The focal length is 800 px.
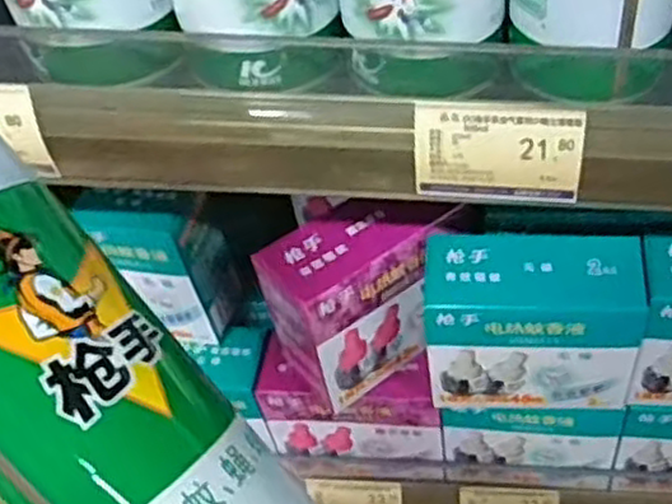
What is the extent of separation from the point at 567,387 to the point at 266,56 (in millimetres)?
237

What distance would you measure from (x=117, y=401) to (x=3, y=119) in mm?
167

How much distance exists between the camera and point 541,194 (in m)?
0.319

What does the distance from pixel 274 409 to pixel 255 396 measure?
1.4cm

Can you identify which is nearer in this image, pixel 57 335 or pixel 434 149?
pixel 57 335

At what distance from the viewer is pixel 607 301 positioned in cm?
37.7

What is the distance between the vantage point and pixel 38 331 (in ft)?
0.735

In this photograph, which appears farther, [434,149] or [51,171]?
[51,171]

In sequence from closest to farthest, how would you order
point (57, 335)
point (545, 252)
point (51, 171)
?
point (57, 335), point (51, 171), point (545, 252)

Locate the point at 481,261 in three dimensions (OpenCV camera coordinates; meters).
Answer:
(0.074, 0.005, 0.398)

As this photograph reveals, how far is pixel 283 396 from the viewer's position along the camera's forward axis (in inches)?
19.46

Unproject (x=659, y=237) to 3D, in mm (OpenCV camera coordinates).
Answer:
(168, -8, 396)

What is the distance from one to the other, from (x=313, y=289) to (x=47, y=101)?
0.138m

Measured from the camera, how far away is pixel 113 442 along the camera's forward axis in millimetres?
227

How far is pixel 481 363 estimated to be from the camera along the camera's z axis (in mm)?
421

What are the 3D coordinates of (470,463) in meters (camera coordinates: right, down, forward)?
(0.090, 0.142, 0.521)

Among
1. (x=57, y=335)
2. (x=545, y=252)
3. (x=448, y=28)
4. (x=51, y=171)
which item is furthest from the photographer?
(x=545, y=252)

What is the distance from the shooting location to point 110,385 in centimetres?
22.8

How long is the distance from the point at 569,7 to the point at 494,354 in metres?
0.190

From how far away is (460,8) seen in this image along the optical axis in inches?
11.65

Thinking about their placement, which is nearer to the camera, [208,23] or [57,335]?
[57,335]

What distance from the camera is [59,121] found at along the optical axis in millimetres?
349

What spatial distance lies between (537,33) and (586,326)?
15.2 cm
